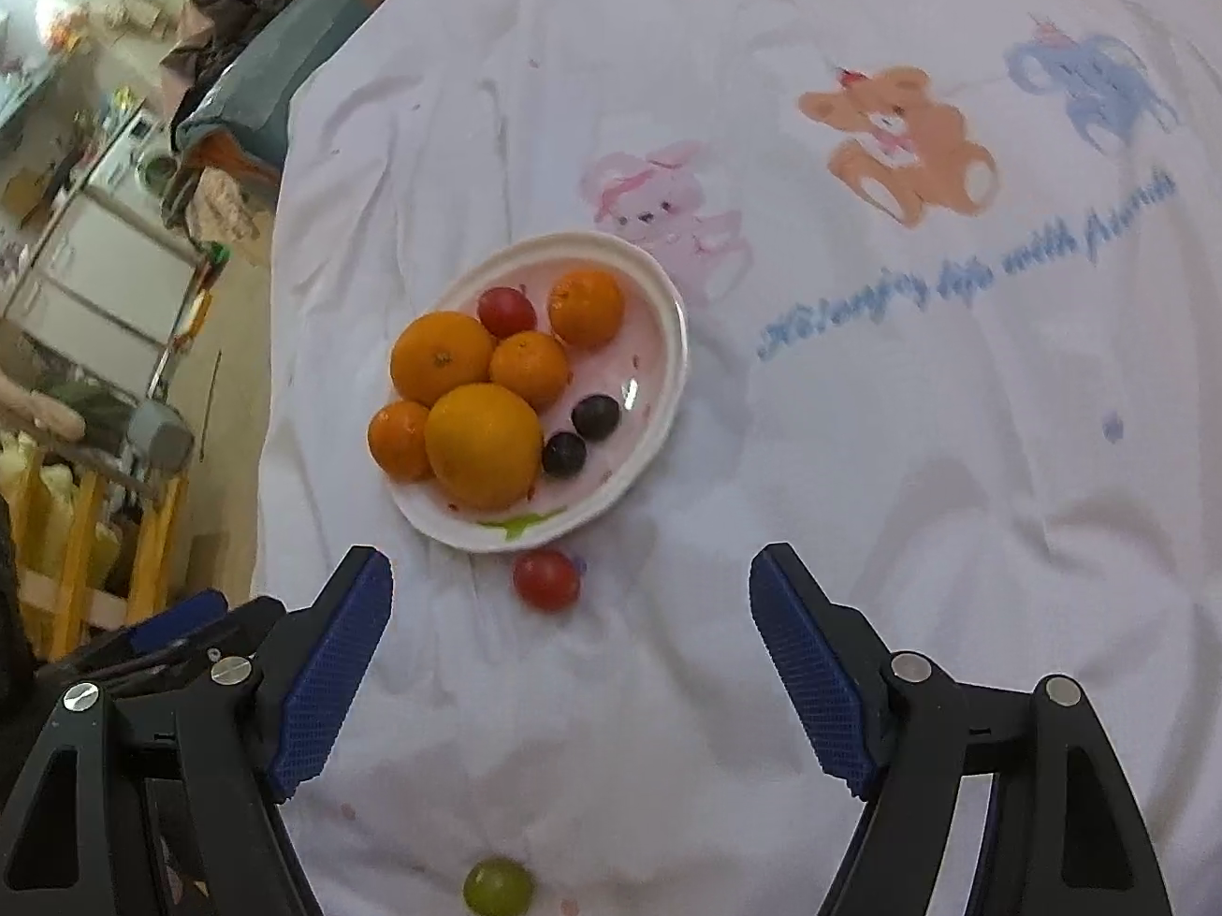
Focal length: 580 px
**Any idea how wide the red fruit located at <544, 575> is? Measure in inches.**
Roughly 1.2 in

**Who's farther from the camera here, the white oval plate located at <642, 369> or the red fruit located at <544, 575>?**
The white oval plate

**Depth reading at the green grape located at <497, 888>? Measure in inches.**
Roughly 7.2 in

